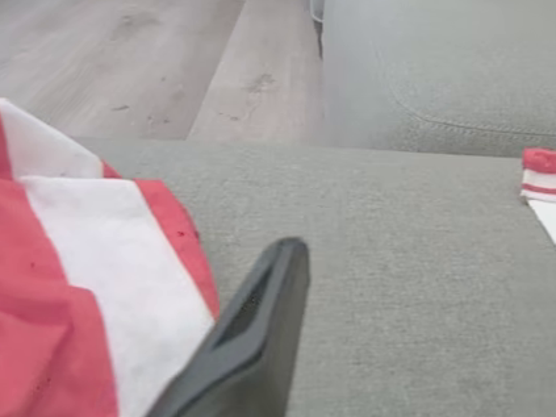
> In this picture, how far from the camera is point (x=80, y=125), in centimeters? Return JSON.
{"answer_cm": 132.2}
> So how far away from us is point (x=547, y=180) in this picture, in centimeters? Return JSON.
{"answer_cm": 34.0}
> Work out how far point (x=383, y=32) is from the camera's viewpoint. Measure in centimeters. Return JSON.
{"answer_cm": 79.4}
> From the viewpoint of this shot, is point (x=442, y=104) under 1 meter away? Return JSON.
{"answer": true}
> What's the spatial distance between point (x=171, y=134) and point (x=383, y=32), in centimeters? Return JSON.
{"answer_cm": 60.8}
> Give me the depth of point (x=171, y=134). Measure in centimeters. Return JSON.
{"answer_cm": 130.3}
